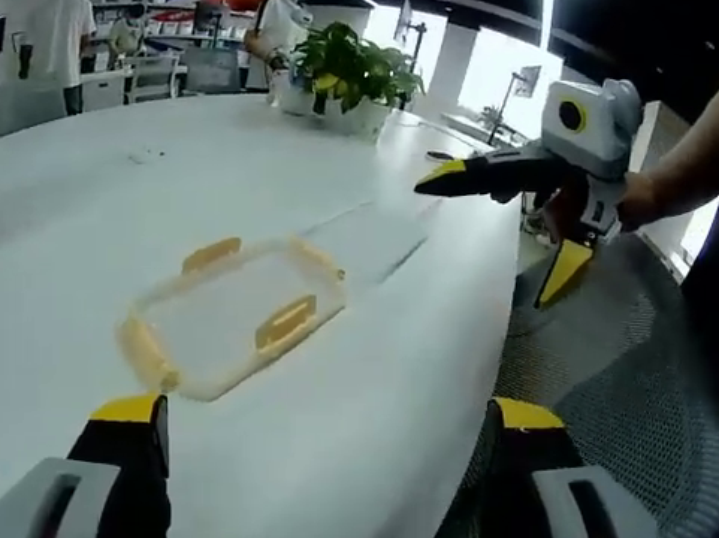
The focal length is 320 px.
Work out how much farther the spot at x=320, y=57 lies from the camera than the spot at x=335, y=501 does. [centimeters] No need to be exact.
60 centimetres
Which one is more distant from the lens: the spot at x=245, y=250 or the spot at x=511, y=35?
the spot at x=511, y=35
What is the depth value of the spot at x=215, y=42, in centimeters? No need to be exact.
301 centimetres
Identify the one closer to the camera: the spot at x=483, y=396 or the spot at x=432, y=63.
the spot at x=483, y=396
